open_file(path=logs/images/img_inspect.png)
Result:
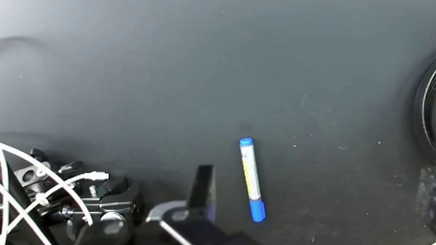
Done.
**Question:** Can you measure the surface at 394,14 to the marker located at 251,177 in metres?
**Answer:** 0.287m

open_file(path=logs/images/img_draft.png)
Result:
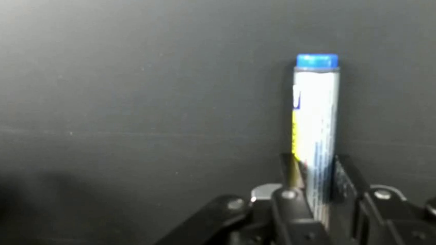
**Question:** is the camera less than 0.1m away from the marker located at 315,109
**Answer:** no

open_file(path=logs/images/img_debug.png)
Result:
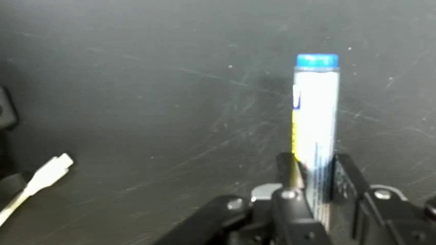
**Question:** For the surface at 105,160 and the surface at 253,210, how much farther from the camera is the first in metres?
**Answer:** 0.112m

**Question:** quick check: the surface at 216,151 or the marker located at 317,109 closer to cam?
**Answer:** the marker located at 317,109

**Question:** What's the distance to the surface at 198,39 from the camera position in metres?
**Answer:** 0.209m

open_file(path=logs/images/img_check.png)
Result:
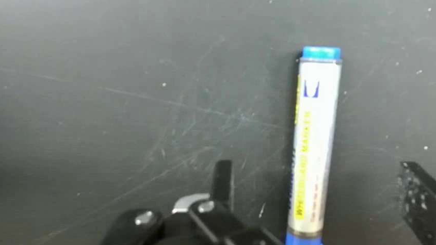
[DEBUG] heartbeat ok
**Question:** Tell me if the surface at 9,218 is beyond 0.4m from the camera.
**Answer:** no

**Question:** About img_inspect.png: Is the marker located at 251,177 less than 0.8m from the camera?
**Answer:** yes

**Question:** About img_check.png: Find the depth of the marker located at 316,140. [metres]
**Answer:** 0.175m

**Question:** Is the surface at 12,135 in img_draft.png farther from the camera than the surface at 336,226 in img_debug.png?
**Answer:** no

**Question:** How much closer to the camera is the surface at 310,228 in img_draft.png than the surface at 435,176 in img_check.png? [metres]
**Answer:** 0.090m

